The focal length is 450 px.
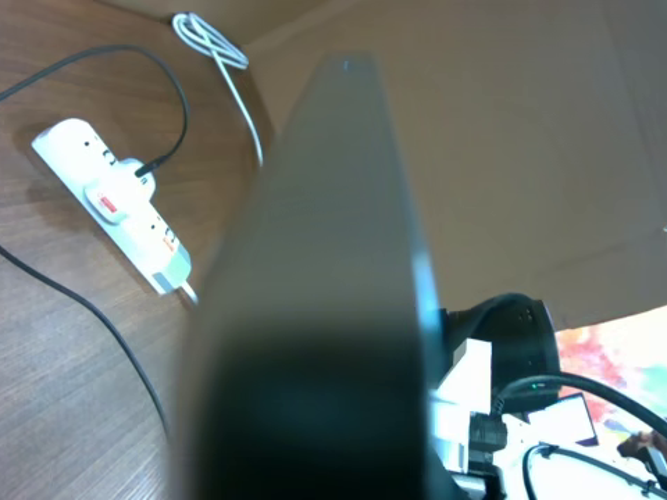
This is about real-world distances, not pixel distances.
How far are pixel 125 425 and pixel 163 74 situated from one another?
47.7cm

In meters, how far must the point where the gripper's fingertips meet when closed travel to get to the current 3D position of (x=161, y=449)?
0.445

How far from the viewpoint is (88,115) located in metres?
0.515

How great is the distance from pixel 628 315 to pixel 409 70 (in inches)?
24.97

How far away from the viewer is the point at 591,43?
2.419 ft

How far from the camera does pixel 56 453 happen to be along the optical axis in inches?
14.80

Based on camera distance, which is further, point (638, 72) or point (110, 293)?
point (638, 72)

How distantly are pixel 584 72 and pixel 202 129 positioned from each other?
2.130ft

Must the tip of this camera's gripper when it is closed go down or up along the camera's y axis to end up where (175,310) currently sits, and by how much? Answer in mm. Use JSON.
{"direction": "down", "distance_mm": 37}

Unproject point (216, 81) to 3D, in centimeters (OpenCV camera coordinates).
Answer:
(-20.1, -29.1, 78.7)

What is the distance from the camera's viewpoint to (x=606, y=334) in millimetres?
2129

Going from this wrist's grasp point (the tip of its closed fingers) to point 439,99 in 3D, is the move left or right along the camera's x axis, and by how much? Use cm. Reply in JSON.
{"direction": "right", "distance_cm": 19.3}

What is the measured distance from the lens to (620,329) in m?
2.114

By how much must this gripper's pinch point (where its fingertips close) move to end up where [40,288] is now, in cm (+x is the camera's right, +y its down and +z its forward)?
(-26.1, 0.0, 31.3)

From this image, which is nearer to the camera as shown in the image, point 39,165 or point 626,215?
point 39,165

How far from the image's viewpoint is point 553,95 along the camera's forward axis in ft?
2.533

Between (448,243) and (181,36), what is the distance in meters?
0.595

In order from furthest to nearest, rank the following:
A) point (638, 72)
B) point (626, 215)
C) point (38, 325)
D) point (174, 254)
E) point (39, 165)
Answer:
point (626, 215) > point (638, 72) > point (174, 254) > point (39, 165) > point (38, 325)

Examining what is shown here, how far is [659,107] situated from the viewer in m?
0.736

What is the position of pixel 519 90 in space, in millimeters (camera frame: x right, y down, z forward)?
(332, -285, 784)

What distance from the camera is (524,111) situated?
790mm

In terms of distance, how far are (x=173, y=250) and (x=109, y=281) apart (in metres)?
0.083

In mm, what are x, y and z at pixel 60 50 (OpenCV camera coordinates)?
(-298, -218, 507)

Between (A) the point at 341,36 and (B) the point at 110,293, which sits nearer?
(B) the point at 110,293

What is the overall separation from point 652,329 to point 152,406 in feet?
7.811

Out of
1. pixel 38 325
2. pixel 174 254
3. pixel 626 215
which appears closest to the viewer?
pixel 38 325

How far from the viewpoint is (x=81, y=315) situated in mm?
433
